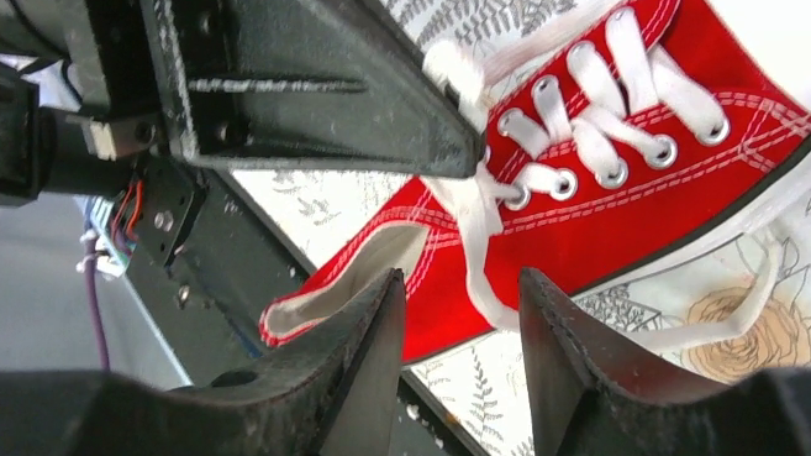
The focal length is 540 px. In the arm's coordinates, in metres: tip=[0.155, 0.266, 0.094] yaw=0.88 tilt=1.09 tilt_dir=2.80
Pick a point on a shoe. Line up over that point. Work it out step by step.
Shoe: at (717, 82)
Going straight down, the gripper lands at: (579, 277)
Gap right in the picture ~ 0.062 m
Gap up in the picture ~ 0.059 m
Picture right, in the arm's axes = (cos(yaw), sin(yaw)) = (cos(0.88), sin(0.88)) = (0.637, 0.771)
Picture up, in the arm's axes = (-sin(yaw), cos(yaw)) = (-0.771, 0.637)
Move = gap right * picture right + gap up * picture up = 0.062 * (0.637, 0.771) + 0.059 * (-0.771, 0.637) = (-0.006, 0.085) m
New position = tip + move = (0.155, 0.266) + (-0.006, 0.085) = (0.149, 0.351) m
Distance to move = sqrt((-0.006)**2 + 0.085**2) = 0.085 m
Already lined up (within 0.02 m)? 0.085 >= 0.02, so no
